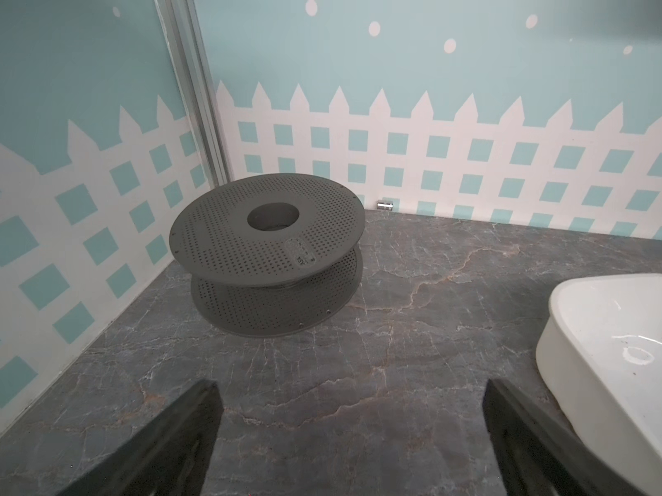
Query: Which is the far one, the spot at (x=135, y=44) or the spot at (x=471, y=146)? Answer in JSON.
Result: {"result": "spot at (x=471, y=146)"}
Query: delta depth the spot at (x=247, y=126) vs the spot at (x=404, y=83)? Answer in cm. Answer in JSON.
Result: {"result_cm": 8.3}
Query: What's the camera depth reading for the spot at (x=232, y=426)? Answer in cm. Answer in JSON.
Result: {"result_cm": 21.1}
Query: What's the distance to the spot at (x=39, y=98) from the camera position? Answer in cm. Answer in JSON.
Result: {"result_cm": 25.3}
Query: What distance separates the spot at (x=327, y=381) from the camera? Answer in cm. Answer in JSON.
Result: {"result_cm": 23.2}
